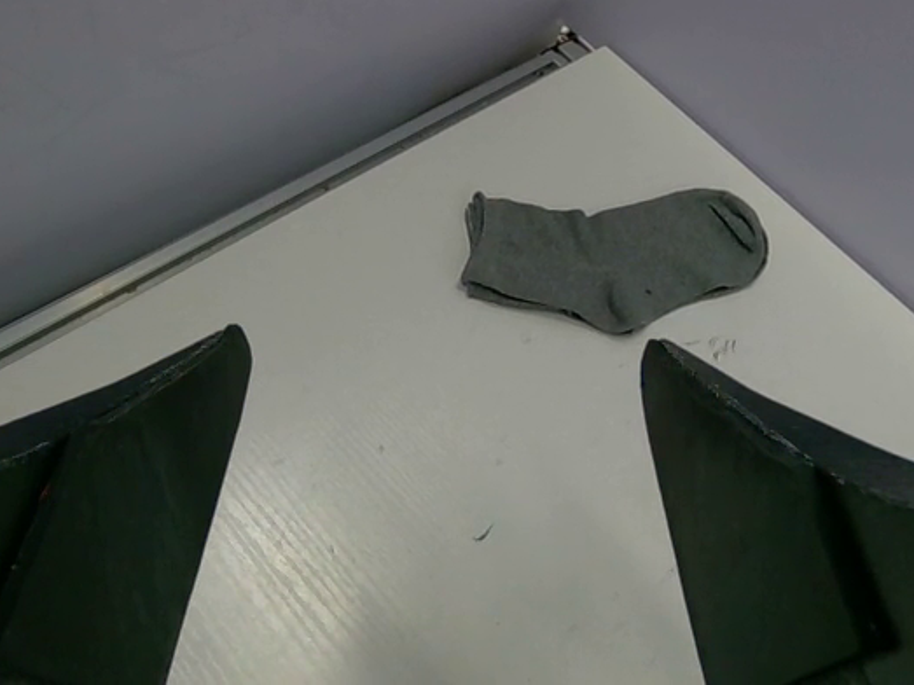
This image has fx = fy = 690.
How far is it, along the gripper's heading, from the fingertips to the sock?
215 millimetres.
Relative to the gripper, how far over to the left or right is the sock?
Right: 101 millimetres.
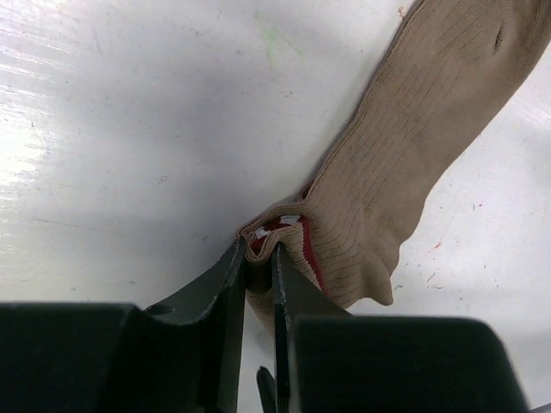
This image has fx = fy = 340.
How far is it, along the gripper's heading, from the fingertips to the tan fabric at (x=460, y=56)?
85 millimetres.
Relative to the gripper, how far over to the left or right is the tan fabric?
Right: 98 millimetres.
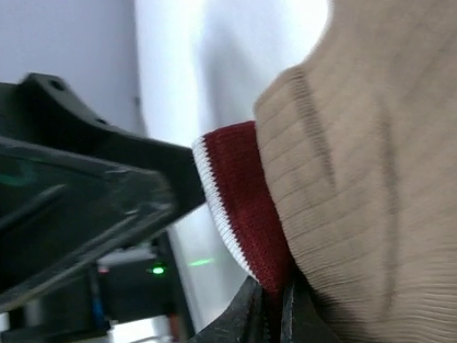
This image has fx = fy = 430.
How far is it, along the gripper's heading, from the fingertips to the red cuff?
28 millimetres.
Relative to the gripper, how far over to the left or right is the tan fabric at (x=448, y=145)?
Right: 34 millimetres.
